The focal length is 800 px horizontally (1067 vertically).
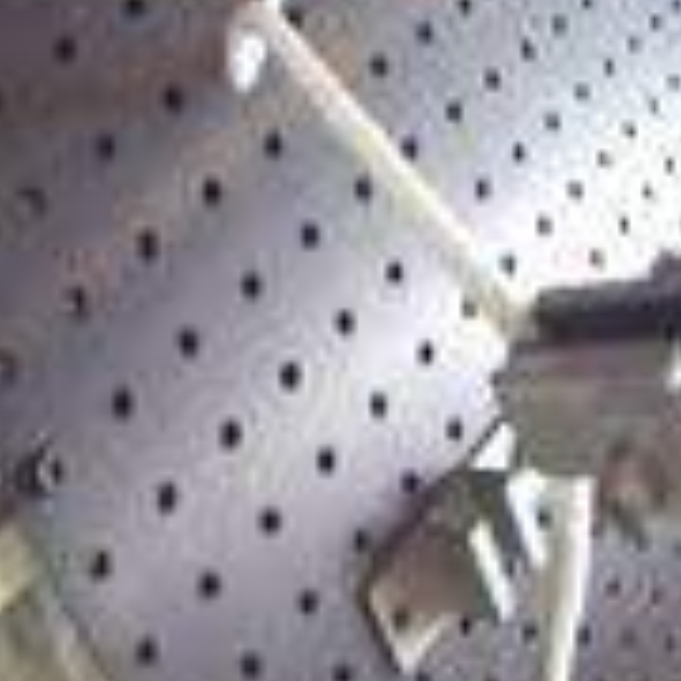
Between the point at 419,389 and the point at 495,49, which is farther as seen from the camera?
the point at 495,49

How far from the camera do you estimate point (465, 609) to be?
273 mm

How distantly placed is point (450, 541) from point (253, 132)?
0.12 meters

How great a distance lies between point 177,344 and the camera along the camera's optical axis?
0.23m

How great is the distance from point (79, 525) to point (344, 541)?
88mm

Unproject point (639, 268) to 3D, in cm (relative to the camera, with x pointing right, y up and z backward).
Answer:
(13.8, 2.6, -35.0)

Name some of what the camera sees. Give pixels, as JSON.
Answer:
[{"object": "cable", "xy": [382, 170]}]

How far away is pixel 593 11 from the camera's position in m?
0.34

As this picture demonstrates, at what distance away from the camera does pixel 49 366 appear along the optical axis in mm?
209

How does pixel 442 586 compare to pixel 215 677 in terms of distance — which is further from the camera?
pixel 442 586

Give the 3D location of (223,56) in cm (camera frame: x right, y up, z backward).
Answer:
(-3.6, 6.6, -23.9)

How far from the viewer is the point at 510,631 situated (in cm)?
29.9

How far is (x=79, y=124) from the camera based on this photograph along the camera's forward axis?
0.21 meters

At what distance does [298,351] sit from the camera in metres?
0.25

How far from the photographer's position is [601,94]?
337 mm

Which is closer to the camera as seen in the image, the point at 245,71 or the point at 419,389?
the point at 245,71

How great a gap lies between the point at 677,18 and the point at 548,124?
0.374 ft

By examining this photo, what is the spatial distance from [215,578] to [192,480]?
28 millimetres
